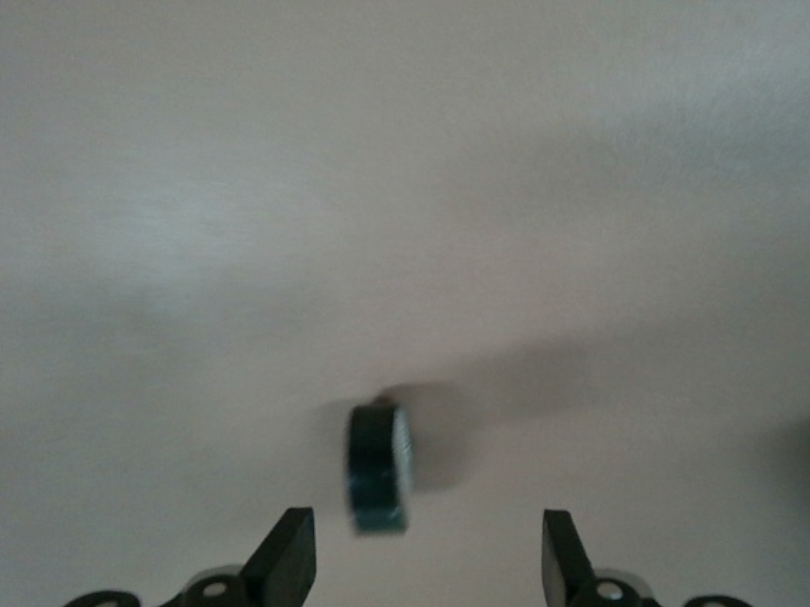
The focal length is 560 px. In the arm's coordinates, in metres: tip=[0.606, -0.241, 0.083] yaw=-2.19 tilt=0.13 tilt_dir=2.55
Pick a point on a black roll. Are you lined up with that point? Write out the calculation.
Black roll: at (379, 469)
Spot straight below the gripper: (437, 447)
Gap right in the image ≈ -0.019 m
Gap up in the image ≈ 0.011 m (as if seen from straight overhead; perspective puts the point's pixel below the landing spot)
Image right, in the arm's axes = (cos(yaw), sin(yaw)) = (cos(-2.19), sin(-2.19)) = (-0.580, -0.814)
Image up, in the arm's axes = (-sin(yaw), cos(yaw)) = (0.814, -0.580)
Move = gap right · image right + gap up · image up = -0.019 · (-0.580, -0.814) + 0.011 · (0.814, -0.580) = (0.020, 0.009) m
Target = tip + move = (0.606, -0.241) + (0.020, 0.009) = (0.626, -0.232) m
Distance to move = √(0.020² + 0.009²) = 0.022 m
Lined up (within 0.02 m)? 0.022 ≥ 0.02, so no
